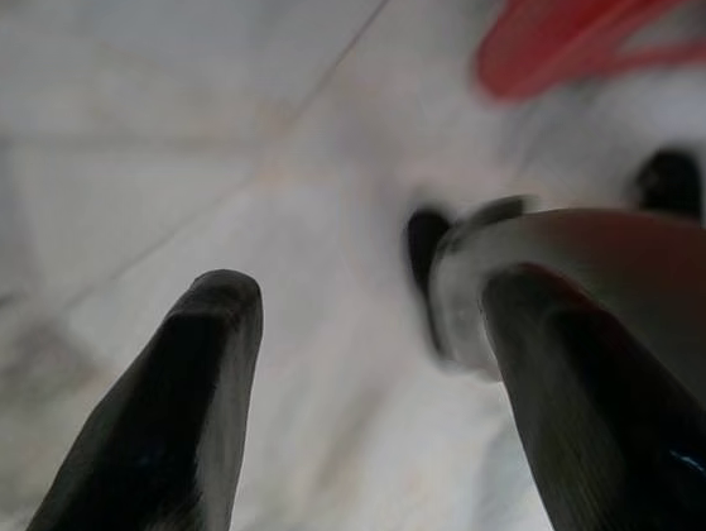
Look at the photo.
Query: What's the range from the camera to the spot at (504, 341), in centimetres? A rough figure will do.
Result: It's about 9 centimetres away.
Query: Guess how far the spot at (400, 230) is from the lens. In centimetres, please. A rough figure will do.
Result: Approximately 63 centimetres.
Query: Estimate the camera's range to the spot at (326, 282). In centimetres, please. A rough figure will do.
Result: That's 65 centimetres.
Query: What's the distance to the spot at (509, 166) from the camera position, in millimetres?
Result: Close to 618 millimetres.
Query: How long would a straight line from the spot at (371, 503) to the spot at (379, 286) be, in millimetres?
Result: Roughly 298 millimetres.
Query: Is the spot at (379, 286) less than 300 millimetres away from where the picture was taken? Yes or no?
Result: No.
